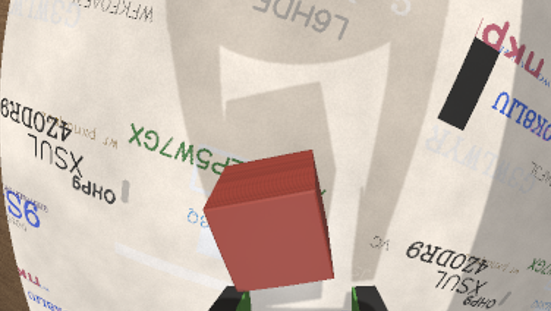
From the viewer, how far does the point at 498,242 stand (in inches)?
5.17

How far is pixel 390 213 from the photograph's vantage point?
0.129 metres

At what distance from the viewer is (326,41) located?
0.353ft

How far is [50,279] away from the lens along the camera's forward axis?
0.539 ft

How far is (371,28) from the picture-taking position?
104 millimetres

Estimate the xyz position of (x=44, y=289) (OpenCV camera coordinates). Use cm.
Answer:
(-15.7, 8.4, 16.9)

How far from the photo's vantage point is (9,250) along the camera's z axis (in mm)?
1049

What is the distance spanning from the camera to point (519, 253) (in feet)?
0.436

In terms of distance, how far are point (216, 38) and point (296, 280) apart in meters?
0.087

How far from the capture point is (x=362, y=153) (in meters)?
0.121

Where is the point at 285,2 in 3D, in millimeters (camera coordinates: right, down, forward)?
(2, -52, 104)
